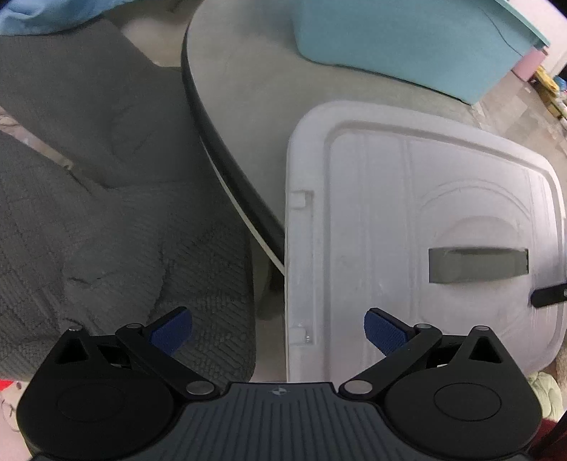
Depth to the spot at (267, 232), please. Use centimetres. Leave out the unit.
18.4
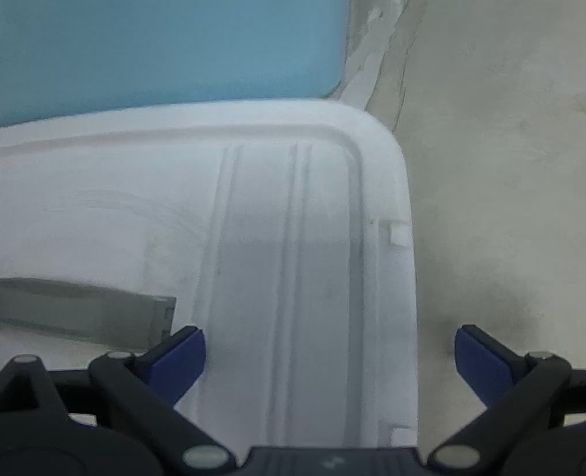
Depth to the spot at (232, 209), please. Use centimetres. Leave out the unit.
19.4
